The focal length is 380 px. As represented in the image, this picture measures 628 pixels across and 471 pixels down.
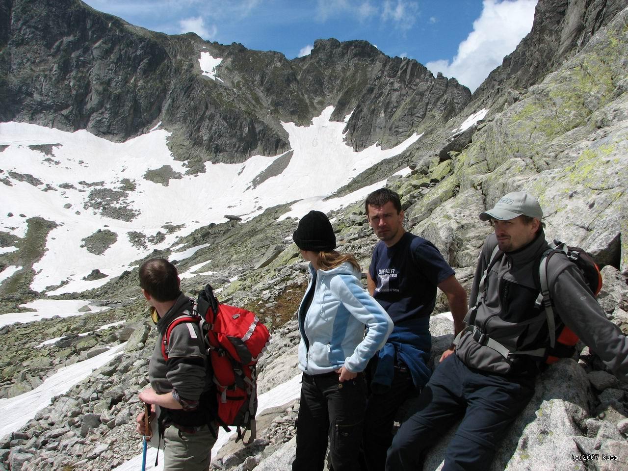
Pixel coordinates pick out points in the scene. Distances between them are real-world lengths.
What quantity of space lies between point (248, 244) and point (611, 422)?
39.3 meters

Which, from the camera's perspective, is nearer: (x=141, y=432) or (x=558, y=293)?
(x=558, y=293)

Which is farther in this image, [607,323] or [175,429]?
[175,429]

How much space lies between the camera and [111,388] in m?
11.5

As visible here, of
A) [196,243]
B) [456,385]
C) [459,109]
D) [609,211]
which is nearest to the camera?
[456,385]

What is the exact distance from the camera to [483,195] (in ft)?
34.7

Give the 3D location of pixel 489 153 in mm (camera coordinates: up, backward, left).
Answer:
(2760, -12758, -5925)

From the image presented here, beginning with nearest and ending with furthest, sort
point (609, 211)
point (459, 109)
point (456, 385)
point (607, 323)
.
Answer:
point (607, 323) < point (456, 385) < point (609, 211) < point (459, 109)

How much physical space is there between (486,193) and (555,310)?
7.81 m

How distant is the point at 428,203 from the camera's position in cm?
1477

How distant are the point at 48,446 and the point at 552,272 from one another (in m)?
11.9

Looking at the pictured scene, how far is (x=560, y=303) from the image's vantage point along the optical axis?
10.5 ft

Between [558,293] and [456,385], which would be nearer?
[558,293]

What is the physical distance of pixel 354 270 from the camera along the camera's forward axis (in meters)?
3.90

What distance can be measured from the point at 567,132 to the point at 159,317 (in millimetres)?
10295

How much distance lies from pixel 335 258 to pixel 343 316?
1.92 feet

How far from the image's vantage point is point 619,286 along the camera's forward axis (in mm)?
4723

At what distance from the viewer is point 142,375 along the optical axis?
1134 cm

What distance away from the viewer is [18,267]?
61.4 metres

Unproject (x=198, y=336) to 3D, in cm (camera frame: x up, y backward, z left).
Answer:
(-97, -360, 110)

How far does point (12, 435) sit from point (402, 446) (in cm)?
1213

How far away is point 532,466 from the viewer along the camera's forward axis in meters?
3.18

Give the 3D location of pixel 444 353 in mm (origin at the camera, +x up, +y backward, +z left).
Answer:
(-1361, -4375, -1509)
